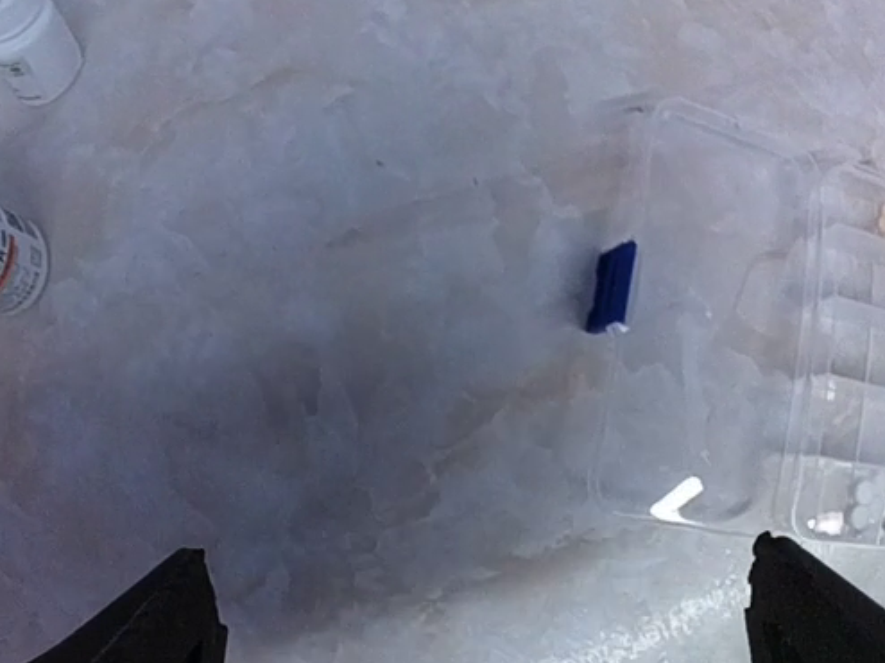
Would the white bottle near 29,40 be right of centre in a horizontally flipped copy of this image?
yes
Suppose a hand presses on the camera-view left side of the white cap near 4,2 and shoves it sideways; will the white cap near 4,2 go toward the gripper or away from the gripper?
toward the gripper
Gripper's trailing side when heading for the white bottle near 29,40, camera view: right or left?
right
